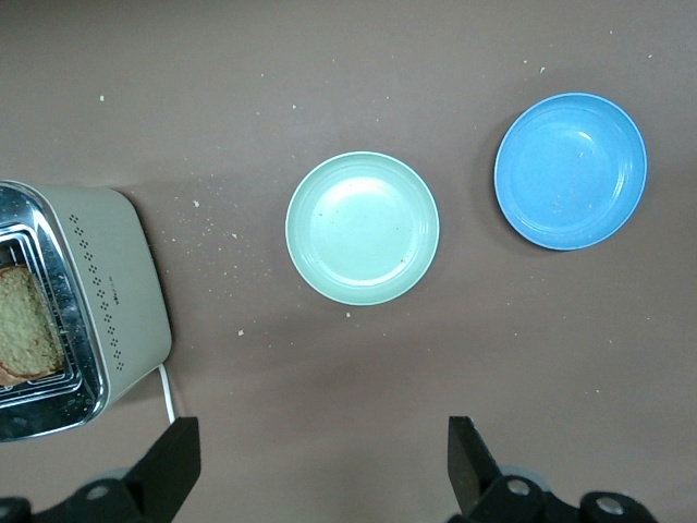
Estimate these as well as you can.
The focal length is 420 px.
Were the toaster at 78,236 exchanged with an item placed at the very middle of the picture, in which direction, right or left, would the item be carried?
Answer:
Left.
Someone directly in front of the camera, looking back at it, wants to face the toaster at 78,236. Should they turn right or left?
Answer:
Right.
If the screen darkens row by row starting at the top, which of the bread slice at 29,353 or the toaster at 78,236 goes dark first?
Answer:
The toaster.
